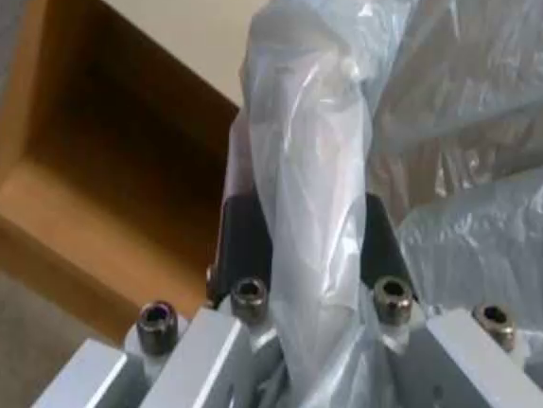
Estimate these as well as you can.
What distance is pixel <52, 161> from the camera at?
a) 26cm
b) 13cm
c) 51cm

c

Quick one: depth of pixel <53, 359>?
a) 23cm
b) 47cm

b

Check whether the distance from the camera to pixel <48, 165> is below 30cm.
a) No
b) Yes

a

